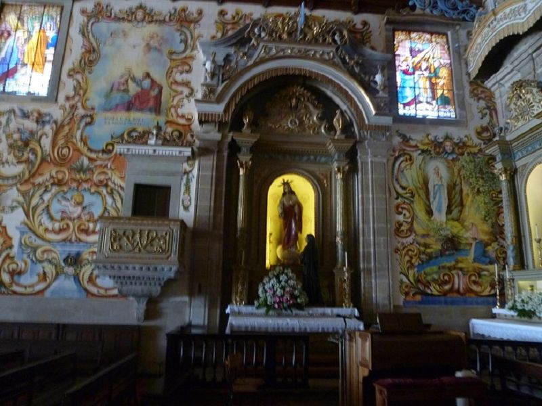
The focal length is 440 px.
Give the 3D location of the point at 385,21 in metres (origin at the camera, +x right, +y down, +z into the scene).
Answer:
(2.56, -4.07, 9.88)

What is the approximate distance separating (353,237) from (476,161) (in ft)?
10.0

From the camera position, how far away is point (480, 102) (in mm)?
9523

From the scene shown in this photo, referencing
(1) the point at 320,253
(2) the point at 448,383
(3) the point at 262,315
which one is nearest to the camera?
(2) the point at 448,383

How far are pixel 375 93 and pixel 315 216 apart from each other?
293 centimetres

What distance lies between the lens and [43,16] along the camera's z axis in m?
9.50

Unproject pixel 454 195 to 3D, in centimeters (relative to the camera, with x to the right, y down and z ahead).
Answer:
(371, -16, 888)

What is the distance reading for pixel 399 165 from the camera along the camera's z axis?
8.98 meters

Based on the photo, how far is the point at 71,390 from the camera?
3387mm

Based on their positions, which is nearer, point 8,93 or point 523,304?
point 523,304

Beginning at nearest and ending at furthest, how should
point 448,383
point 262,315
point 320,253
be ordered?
point 448,383, point 262,315, point 320,253

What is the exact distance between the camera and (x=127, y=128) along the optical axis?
8.72 meters

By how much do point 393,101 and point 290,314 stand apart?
516 centimetres

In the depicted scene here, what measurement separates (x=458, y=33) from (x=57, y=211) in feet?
30.8

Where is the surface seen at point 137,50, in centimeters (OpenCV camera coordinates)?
(-281, -322, 927)

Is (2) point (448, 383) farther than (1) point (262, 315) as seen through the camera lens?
No

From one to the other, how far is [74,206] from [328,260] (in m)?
4.91

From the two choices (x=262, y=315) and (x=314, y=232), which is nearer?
(x=262, y=315)

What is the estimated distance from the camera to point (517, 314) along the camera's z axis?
738 cm

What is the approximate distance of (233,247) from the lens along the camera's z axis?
8414 millimetres

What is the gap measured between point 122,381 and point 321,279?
426cm

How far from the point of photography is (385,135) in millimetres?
8961

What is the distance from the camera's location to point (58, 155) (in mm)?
8469
